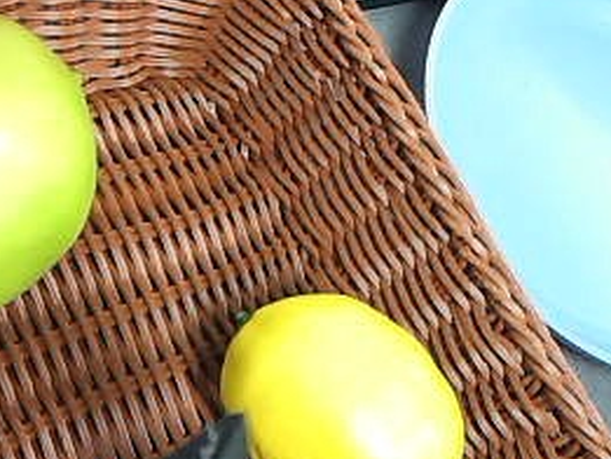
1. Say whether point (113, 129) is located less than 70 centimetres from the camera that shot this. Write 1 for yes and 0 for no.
1
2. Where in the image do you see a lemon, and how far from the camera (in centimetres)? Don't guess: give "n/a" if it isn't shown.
(345, 410), 28.5 centimetres
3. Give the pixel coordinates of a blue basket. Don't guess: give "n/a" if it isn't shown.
n/a
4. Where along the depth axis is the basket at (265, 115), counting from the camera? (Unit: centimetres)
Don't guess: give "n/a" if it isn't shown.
Roughly 37.2 centimetres from the viewpoint.
